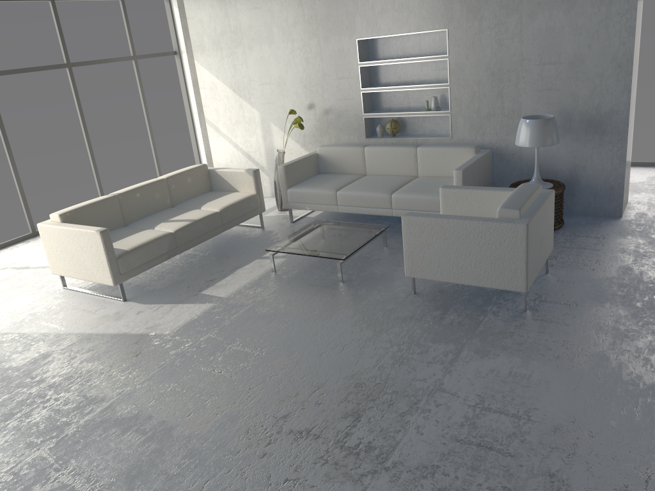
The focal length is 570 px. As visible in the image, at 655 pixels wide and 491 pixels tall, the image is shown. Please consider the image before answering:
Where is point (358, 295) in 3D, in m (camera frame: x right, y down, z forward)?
(0.22, 0.35, 4.00)

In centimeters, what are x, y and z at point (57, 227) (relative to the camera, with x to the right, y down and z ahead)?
(-208, -14, 437)

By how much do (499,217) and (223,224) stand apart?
267cm

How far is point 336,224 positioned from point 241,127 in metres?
2.41

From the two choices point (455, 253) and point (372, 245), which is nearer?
point (455, 253)

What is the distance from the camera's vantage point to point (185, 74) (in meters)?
7.88

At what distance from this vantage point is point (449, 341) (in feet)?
10.8

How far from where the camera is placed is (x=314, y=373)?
313 cm

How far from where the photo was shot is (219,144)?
6994 mm

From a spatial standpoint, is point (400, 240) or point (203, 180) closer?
point (400, 240)

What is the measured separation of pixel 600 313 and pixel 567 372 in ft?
2.29

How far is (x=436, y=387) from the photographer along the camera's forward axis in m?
2.88

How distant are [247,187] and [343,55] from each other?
1638mm

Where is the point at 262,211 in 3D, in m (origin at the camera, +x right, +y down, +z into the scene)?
(-0.65, -0.34, 5.66)

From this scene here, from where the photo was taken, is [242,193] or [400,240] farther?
[242,193]

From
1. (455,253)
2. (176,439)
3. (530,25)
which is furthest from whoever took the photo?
(530,25)

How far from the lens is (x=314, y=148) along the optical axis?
20.6 feet

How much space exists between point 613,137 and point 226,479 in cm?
406

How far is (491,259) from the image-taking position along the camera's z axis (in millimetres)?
3448

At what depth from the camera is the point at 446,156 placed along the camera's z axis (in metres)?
5.25

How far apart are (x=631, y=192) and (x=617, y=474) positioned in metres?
3.98

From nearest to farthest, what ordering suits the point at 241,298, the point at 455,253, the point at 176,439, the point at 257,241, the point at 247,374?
the point at 176,439 < the point at 247,374 < the point at 455,253 < the point at 241,298 < the point at 257,241

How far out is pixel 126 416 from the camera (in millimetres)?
2948
